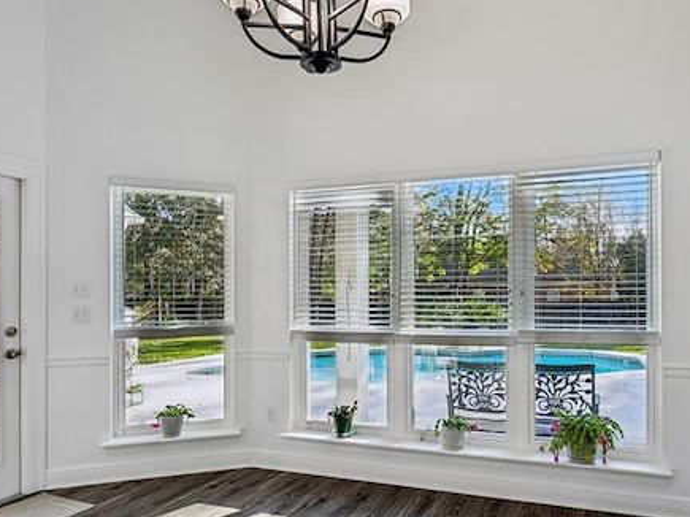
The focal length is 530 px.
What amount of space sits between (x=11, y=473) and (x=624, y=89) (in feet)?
14.6

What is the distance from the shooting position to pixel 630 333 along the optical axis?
2.97 metres

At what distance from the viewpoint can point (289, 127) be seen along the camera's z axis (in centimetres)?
408

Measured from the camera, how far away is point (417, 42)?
3.68 m

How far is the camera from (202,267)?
406 cm

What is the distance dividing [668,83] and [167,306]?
11.7 feet

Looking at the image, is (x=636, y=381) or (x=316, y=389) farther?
(x=316, y=389)

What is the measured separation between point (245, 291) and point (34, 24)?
2183 mm

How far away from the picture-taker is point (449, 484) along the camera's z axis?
11.0ft

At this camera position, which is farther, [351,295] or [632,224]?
[351,295]

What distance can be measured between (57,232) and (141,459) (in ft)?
5.43

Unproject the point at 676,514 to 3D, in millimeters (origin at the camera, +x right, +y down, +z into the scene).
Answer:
(1890, 1462, 2767)

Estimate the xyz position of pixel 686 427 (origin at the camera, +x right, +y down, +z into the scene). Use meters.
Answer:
(1.95, 0.97, 2.79)

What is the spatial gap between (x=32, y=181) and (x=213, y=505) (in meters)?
2.37

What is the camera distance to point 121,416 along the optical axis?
3928mm

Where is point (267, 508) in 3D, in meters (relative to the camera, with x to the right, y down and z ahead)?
(-0.46, 1.52, 3.22)

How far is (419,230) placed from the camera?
3655 mm

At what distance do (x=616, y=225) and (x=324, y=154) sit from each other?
6.78 feet

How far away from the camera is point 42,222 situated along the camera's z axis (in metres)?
3.77

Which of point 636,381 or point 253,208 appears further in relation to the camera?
point 253,208

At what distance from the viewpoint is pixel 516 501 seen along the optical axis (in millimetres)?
3135
